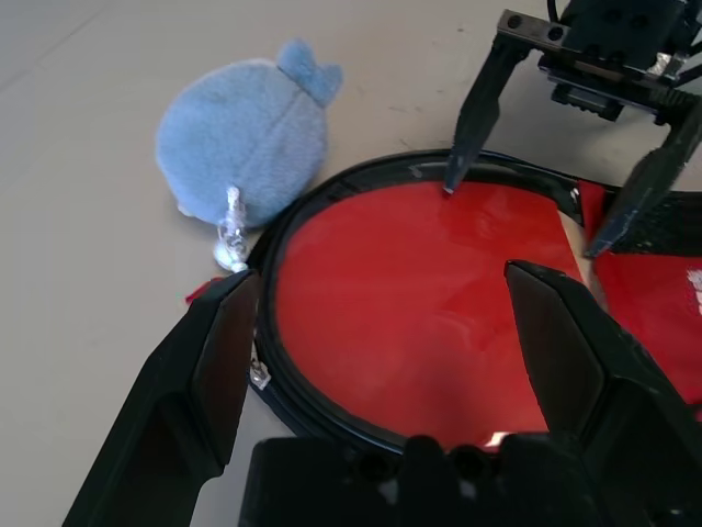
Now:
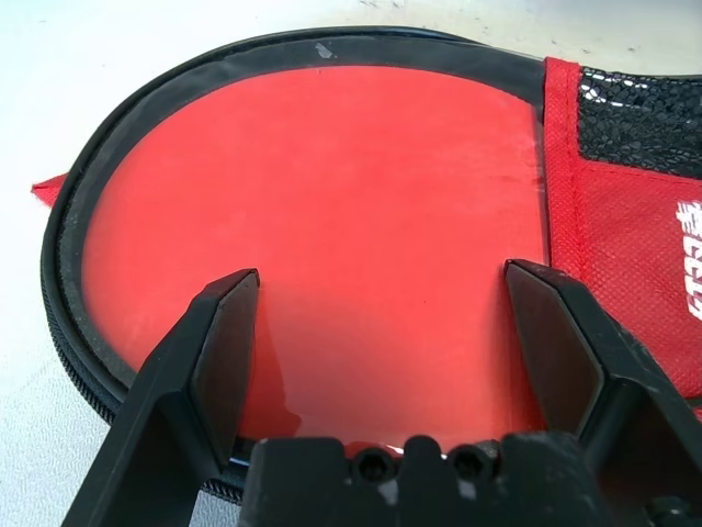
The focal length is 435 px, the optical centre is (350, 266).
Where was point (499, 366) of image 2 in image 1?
hidden
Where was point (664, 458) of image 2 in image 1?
on the gripper
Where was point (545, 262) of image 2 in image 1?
hidden
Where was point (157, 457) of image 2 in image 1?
on the gripper
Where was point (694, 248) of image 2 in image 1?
out of view
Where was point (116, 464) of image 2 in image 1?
on the gripper
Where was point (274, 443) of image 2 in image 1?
on the gripper
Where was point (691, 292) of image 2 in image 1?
out of view
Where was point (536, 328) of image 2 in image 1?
on the gripper
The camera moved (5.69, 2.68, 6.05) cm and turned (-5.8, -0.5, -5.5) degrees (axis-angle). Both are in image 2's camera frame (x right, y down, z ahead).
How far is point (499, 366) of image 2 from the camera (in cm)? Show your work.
Match in image 1: hidden, so can't triangulate
Depth by eye ≈ 11.0 cm
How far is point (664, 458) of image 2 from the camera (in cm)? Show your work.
Match in image 1: it moves with the camera, so can't triangulate
Depth by eye ≈ 6.6 cm
